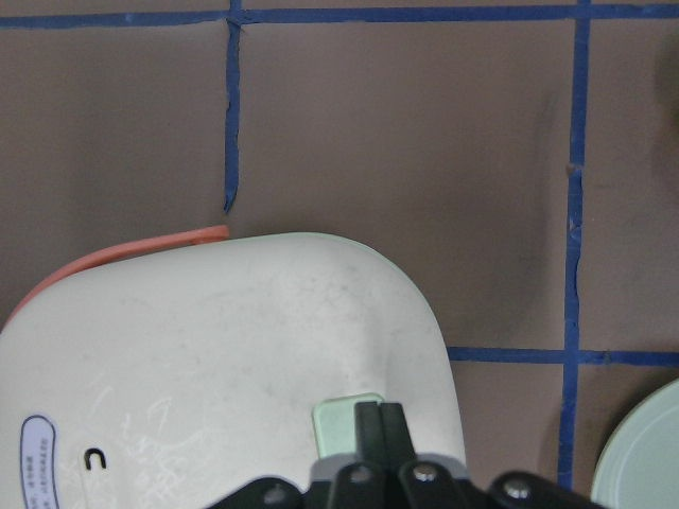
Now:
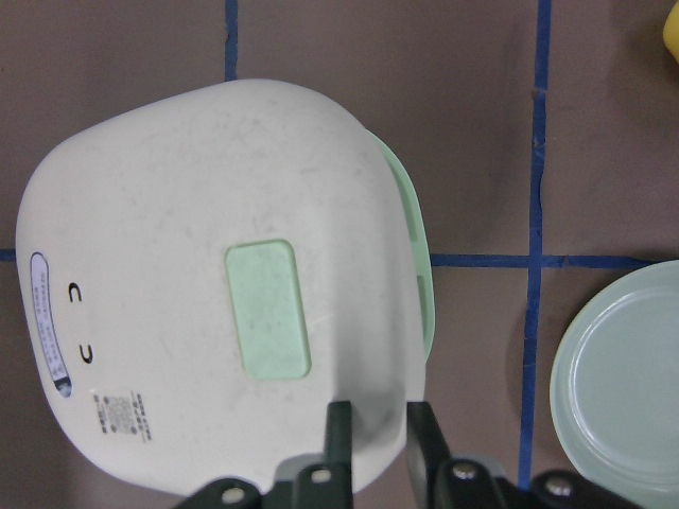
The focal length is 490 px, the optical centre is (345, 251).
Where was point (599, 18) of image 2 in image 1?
[643, 88]
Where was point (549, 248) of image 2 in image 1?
[587, 343]
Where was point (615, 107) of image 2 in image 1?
[661, 186]
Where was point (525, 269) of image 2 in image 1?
[560, 366]
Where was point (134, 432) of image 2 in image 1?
out of view
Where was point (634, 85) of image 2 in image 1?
out of view
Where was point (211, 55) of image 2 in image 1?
[211, 126]
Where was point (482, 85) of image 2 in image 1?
[510, 161]
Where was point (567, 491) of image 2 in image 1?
on the gripper
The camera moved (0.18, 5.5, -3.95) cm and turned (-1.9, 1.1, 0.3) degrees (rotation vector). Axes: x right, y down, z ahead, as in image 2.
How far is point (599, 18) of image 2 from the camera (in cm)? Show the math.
Match in image 1: (643, 88)
Lens distortion: small
Corrected for the turn = (643, 88) rotated by (1.9, -1.1, -0.3) degrees = (633, 70)
Parallax in y = 70 - 18 = 52 px
Pixels from centre = 70 - 251 = -181 px
Depth = (focal length · move down - pixels from centre · move ahead) / parallax = (490 · 5.5 - (-181) · (-3.95)) / 52 = (2695 - 714.95) / 52 = 1980.05 / 52 = 38.1 cm
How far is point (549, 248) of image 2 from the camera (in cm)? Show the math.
Match in image 1: (587, 343)
Lens distortion: small
Corrected for the turn = (587, 343) rotated by (1.9, -1.1, -0.3) degrees = (575, 324)
Parallax in y = 324 - 248 = 76 px
Pixels from centre = 324 - 251 = 73 px
Depth = (focal length · move down - pixels from centre · move ahead) / parallax = (490 · 5.5 - 73 · (-3.95)) / 76 = (2695 - (-288.35)) / 76 = 2983.35 / 76 = 39.3 cm
